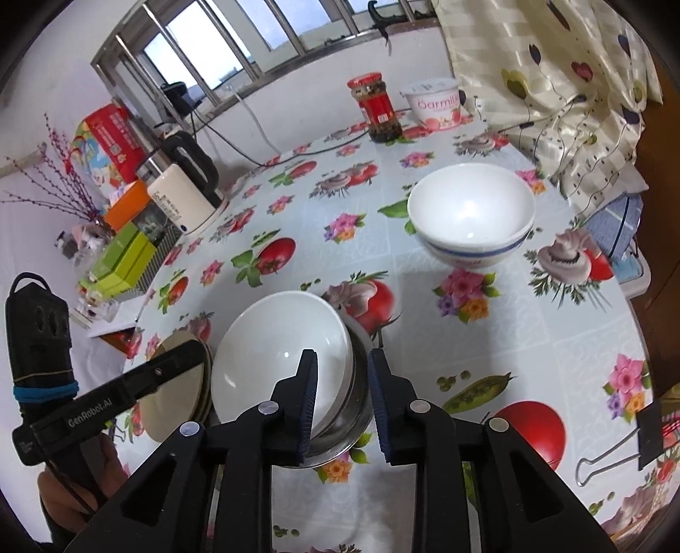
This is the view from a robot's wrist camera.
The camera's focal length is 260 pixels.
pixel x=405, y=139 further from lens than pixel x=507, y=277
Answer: yep
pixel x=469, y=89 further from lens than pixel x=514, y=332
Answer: yep
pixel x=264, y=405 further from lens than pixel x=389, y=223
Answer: nope
